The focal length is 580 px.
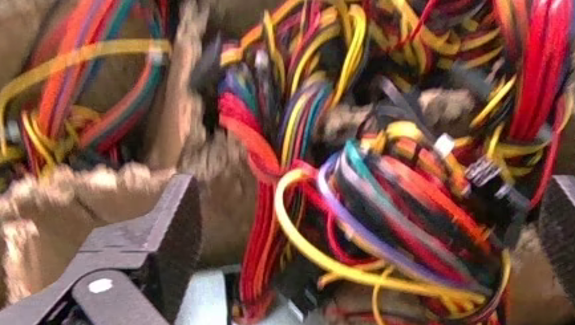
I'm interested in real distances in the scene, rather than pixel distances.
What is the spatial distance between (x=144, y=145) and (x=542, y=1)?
180mm

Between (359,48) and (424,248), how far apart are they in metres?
0.081

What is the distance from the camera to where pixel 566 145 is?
19.9cm

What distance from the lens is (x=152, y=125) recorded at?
0.880 feet

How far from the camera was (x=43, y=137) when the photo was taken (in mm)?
252

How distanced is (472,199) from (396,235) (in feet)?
0.083

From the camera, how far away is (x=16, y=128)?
25.6 cm

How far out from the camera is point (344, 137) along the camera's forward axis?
0.204 metres

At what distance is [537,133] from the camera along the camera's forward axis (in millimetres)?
187

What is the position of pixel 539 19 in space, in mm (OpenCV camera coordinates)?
(74, -42, 164)

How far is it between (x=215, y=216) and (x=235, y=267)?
0.101 feet

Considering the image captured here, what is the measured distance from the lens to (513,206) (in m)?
0.160

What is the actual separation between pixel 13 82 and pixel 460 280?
0.672 feet

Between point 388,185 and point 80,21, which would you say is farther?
point 80,21

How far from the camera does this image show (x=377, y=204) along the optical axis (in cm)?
15.7

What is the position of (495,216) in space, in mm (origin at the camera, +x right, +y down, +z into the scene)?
(61, 16, 164)

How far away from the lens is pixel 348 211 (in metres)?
0.166

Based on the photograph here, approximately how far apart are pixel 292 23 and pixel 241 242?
0.095 metres

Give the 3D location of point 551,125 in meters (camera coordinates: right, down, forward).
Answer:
(0.088, -0.012, 0.186)

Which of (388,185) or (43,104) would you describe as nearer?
(388,185)
